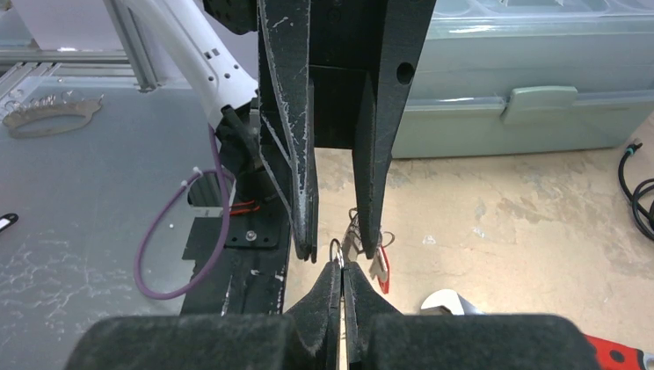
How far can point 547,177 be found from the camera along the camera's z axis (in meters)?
0.56

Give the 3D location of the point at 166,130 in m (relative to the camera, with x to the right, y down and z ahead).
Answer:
(-0.267, -0.091, 0.652)

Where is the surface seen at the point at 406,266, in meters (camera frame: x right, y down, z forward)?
(0.099, 0.101, 0.466)

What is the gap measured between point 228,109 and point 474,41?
0.989 feet

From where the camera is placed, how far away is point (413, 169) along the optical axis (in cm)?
58.0

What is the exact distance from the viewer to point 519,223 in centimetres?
50.3

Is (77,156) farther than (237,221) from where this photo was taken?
Yes

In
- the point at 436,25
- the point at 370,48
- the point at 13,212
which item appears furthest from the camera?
the point at 13,212

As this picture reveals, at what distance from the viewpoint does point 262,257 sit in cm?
47.9

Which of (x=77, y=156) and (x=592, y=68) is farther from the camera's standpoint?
(x=77, y=156)

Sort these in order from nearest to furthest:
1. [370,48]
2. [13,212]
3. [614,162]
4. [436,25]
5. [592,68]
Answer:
[370,48] < [436,25] < [592,68] < [13,212] < [614,162]

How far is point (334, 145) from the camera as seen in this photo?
0.22 m

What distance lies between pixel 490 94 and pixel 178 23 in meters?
0.39

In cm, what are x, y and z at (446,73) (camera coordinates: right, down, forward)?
(15.4, -14.2, 48.0)

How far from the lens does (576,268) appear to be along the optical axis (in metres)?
0.45

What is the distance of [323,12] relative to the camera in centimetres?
16.7

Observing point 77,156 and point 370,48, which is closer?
point 370,48

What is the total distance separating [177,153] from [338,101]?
1.573ft

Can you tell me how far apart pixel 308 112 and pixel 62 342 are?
419 millimetres

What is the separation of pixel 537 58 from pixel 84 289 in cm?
61.6

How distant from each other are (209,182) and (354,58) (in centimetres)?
42.9

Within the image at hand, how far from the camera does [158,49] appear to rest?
71.0 centimetres

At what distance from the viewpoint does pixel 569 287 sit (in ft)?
1.43
